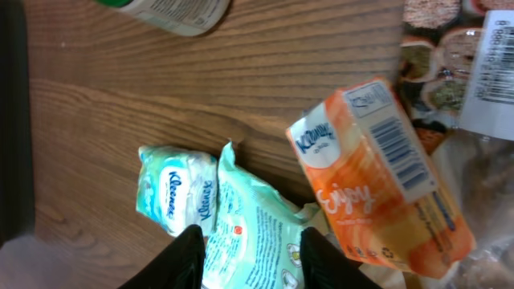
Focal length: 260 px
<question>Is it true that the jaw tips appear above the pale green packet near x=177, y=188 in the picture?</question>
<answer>No.</answer>
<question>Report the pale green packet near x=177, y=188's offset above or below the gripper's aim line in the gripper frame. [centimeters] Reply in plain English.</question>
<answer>Move 2.4 cm down.</answer>
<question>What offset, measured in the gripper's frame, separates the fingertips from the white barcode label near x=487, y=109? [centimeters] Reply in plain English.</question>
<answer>10.1 cm right, 3.8 cm up and 3.7 cm forward.</answer>
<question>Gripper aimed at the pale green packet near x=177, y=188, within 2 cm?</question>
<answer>No</answer>
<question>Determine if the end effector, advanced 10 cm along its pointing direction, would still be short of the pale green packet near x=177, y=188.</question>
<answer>No</answer>
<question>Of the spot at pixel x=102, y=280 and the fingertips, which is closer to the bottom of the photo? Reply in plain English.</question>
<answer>The spot at pixel x=102, y=280 is closer to the bottom edge than the fingertips.</answer>
